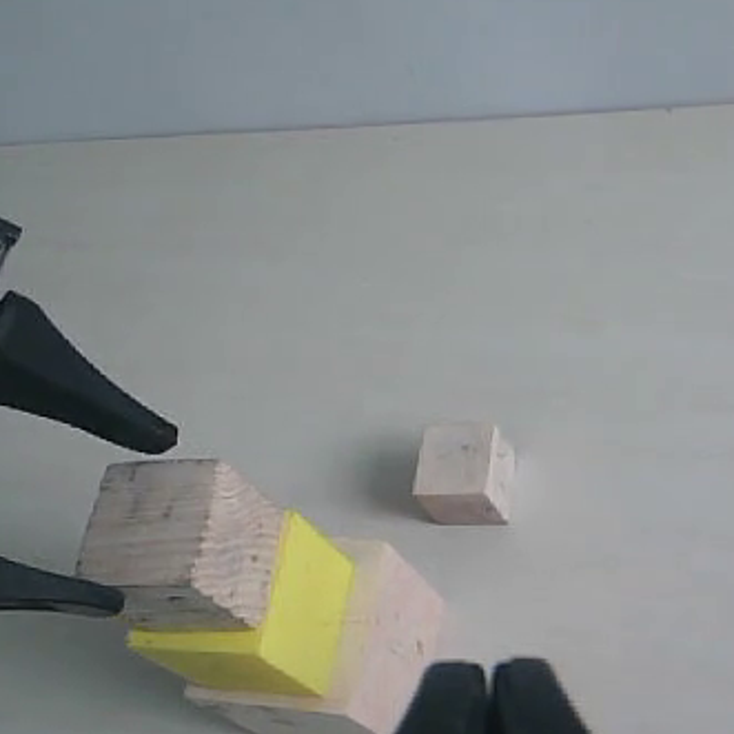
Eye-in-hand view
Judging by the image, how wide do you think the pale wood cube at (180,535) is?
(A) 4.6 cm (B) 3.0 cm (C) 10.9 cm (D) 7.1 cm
(D) 7.1 cm
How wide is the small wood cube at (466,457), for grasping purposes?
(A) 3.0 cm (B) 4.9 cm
(B) 4.9 cm
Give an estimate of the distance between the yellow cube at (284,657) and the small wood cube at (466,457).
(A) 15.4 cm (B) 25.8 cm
(A) 15.4 cm
